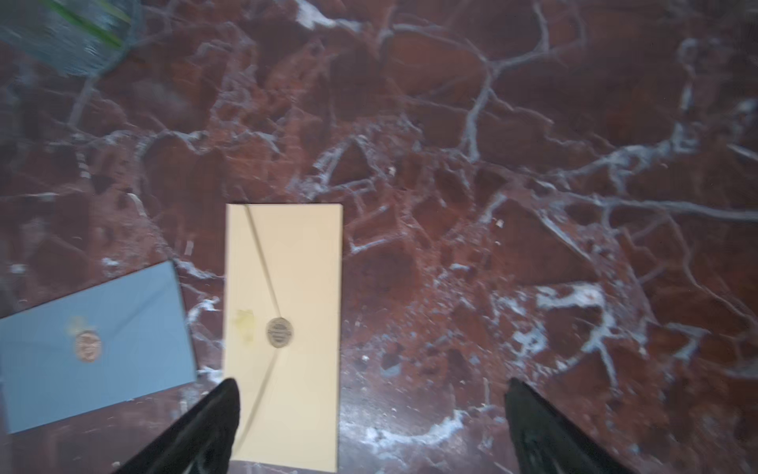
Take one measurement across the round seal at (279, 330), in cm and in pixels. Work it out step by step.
Real size ≈ 2.5 cm
Opposite edges: (277, 318), (282, 346)
Apparent size = √((282 - 277)² + (346 - 318)²) = 28 px
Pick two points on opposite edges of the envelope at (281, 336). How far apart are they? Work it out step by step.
Real size ≈ 11.1 cm
Opposite edges: (224, 335), (339, 338)
Apparent size = √((339 - 224)² + (338 - 335)²) = 115 px
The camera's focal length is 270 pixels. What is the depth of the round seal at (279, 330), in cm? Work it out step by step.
Distance = focal length × real size / apparent size = 270 × 2.5 / 28 = 24.1 cm
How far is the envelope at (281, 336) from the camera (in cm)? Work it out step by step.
Distance = focal length × real size / apparent size = 270 × 11.1 / 115 = 26.1 cm
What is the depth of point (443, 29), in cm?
24.4
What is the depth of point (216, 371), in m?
0.25
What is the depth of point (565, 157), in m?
0.23
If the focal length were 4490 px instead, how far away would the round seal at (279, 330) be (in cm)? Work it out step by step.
Distance = focal length × real size / apparent size = 4490 × 2.5 / 28 = 400.9 cm
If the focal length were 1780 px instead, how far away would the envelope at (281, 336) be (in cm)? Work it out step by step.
Distance = focal length × real size / apparent size = 1780 × 11.1 / 115 = 171.8 cm
